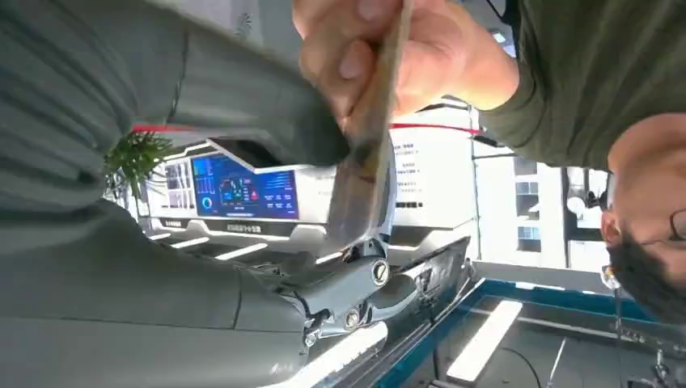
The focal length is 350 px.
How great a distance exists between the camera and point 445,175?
16.285 ft

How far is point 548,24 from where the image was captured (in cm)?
58.1

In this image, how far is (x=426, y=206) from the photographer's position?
5217 mm

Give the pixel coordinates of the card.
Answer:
(369,137)

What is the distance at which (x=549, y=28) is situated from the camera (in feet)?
1.904

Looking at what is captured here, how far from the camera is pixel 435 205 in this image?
513.2 centimetres

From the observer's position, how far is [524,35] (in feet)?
2.057

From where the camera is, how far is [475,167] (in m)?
5.372
